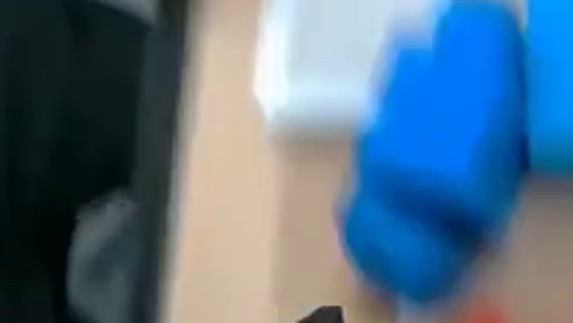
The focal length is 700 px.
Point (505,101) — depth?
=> The range from the camera to point (505,101) is 0.168 m.
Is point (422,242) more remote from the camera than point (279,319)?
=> No.
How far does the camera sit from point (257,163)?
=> From the lens, point (257,163) is about 0.267 m away.
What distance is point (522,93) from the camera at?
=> The distance between the lens and point (522,93) is 0.188 m.
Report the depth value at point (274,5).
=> The z-distance from the camera to point (274,5) is 0.264 m.
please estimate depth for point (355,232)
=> From where the picture was taken, point (355,232) is about 0.193 m away.
